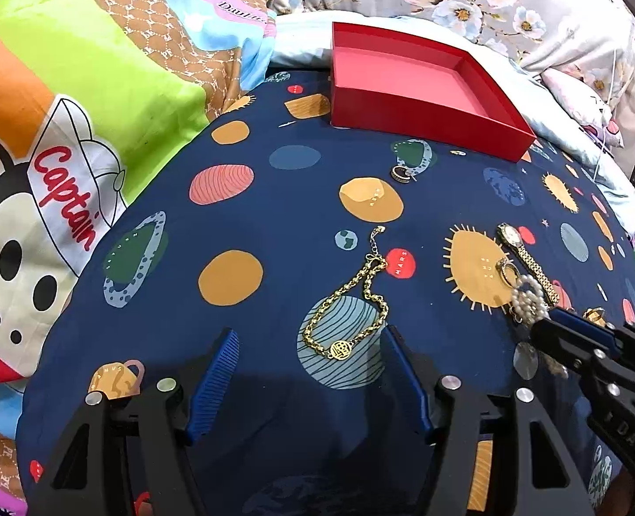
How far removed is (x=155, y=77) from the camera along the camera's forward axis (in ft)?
0.578

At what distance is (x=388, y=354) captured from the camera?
0.107 meters

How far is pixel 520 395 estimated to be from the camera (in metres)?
0.061

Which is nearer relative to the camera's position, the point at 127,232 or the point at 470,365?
the point at 470,365

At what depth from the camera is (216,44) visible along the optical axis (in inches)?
11.15

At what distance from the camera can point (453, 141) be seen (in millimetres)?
244

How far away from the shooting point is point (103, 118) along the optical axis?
12.6 cm

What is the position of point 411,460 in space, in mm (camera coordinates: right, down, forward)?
(44, 92, 92)

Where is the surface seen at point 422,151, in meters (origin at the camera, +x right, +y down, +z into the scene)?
(0.101, -0.101, 0.231)

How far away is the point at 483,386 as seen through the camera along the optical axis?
0.113 m

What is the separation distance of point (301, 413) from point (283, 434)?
12 millimetres

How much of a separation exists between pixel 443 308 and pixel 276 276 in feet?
0.310

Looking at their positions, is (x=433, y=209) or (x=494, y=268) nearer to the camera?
(x=494, y=268)

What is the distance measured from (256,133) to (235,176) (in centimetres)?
6.9

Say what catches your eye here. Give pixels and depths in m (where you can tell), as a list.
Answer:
- small dark ring (404, 177)
- bright cartoon quilt (65, 126)
- tray (418, 87): 0.303 m
- gold chain bracelet (351, 306)

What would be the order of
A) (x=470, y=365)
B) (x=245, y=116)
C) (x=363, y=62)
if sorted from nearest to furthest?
(x=470, y=365), (x=245, y=116), (x=363, y=62)

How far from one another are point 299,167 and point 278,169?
16 mm

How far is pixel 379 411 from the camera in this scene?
0.106m
